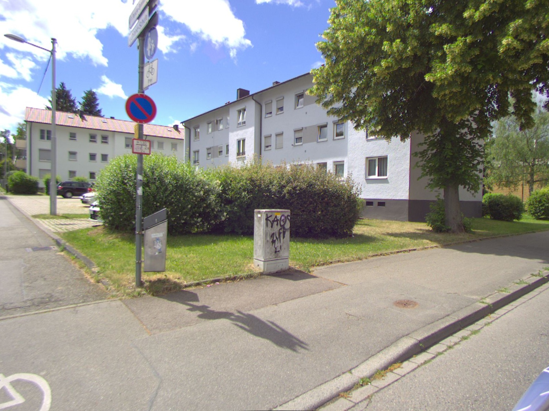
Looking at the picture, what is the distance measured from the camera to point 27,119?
4448cm

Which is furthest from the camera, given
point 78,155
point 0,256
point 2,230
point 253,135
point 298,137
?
point 78,155

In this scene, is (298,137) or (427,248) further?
(298,137)

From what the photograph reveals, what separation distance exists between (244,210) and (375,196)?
10.9 metres

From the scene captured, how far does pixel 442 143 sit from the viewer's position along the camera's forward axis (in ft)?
42.4

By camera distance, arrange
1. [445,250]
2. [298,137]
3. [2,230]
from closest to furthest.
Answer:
[445,250] < [2,230] < [298,137]

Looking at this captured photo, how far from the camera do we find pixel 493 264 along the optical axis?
7.55m

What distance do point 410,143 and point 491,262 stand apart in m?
10.7

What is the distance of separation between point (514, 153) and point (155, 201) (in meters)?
41.3

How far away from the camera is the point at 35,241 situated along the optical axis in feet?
27.0

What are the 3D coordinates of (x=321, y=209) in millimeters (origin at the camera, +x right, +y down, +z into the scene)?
(1369, 119, 9870)

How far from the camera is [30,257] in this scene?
21.5 feet

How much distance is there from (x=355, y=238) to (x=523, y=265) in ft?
13.6

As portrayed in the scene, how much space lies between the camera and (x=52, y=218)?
43.7ft

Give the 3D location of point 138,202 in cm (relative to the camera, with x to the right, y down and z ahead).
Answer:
(-315, -7, 794)

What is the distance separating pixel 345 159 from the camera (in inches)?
847

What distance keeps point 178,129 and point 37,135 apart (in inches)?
790

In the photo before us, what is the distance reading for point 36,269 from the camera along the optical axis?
5.64m

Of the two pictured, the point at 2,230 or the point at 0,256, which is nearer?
the point at 0,256

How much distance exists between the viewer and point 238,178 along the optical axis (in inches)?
391

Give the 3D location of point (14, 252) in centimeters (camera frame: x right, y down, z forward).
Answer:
(-527, 92, 703)

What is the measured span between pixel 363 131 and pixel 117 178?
15.0 meters

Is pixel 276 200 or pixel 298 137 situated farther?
pixel 298 137
